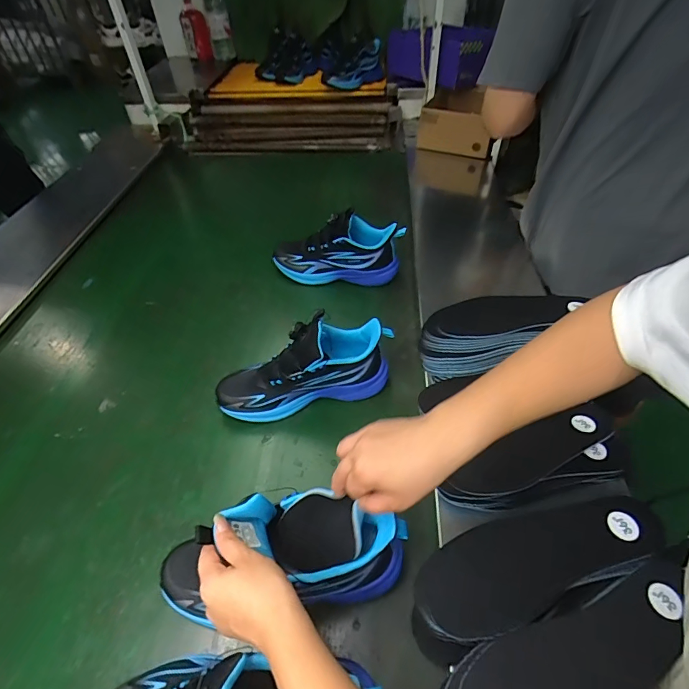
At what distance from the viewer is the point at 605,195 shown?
665mm

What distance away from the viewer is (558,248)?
2.488 ft

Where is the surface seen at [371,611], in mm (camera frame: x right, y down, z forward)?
(29, 291, 447)

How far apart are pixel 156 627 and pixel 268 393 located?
0.291 meters

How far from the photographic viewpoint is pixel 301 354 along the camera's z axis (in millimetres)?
567

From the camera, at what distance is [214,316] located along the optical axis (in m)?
0.792

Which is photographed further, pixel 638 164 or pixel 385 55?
pixel 385 55

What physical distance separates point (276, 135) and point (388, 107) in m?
0.363

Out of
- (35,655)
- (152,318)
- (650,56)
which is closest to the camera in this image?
(35,655)

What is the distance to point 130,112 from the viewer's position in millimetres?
1395

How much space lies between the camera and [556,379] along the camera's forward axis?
1.038 ft

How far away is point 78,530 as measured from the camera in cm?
52.1

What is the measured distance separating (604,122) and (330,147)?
2.834 feet

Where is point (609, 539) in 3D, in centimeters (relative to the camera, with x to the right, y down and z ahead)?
(25.5, 18.7, 39.4)

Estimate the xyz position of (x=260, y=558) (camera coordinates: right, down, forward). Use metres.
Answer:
(-0.069, 0.176, 0.338)

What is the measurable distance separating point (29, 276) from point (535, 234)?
141.0 centimetres

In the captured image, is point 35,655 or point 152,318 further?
point 152,318

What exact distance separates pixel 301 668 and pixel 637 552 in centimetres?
32.5

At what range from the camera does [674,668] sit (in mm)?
336

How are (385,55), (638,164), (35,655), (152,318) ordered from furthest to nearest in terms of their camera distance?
1. (385,55)
2. (152,318)
3. (638,164)
4. (35,655)

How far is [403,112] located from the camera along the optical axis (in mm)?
1262

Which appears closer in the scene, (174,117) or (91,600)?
(91,600)

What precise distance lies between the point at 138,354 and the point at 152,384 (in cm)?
9.2
